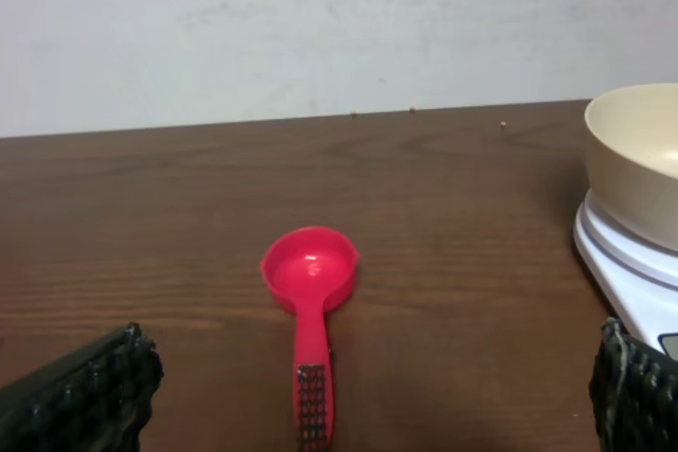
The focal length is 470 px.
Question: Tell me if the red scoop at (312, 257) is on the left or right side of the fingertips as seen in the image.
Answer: left

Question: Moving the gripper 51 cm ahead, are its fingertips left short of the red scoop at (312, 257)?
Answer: nope

